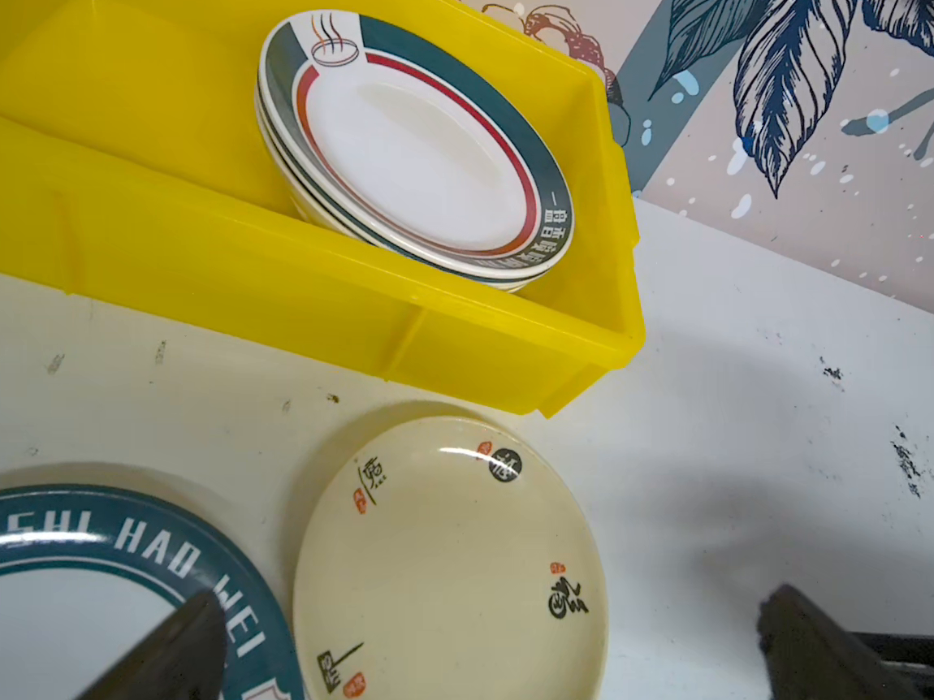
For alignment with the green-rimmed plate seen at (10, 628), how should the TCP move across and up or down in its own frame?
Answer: left 6.4 inches, down 3.5 inches
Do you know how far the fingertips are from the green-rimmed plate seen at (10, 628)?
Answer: 7.7 inches
